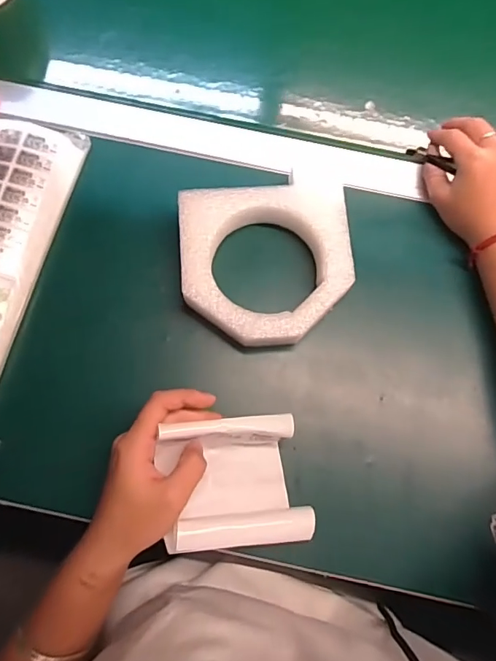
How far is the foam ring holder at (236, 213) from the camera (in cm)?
41.3
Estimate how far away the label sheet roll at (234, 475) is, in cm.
35.3
